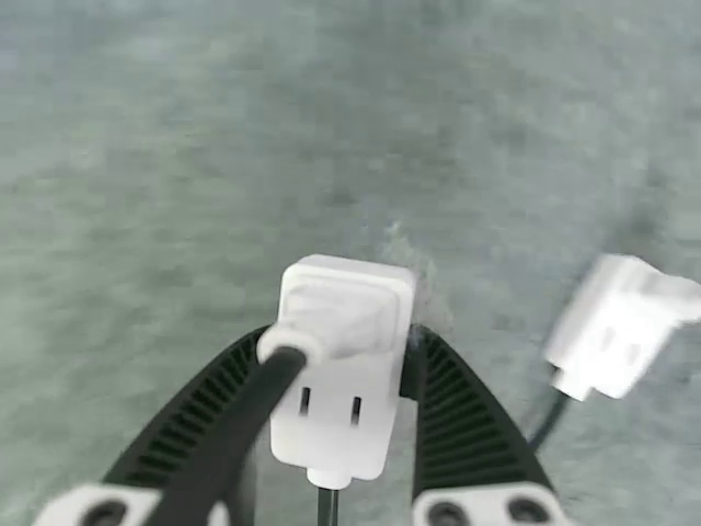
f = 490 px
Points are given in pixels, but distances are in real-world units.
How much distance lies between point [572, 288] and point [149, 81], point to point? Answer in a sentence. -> I'd say 0.181 metres.
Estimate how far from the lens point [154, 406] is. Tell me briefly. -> Around 0.186 metres.
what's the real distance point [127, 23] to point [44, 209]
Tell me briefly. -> About 0.074 metres, straight-line.
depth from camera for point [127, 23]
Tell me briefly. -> Roughly 0.179 metres.
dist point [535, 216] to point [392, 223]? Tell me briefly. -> Straight line: 0.058 metres.
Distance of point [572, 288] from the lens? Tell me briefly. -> Estimated at 0.202 metres.
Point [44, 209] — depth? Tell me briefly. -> Around 0.178 metres.
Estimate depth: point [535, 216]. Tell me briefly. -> Looks like 0.198 metres.
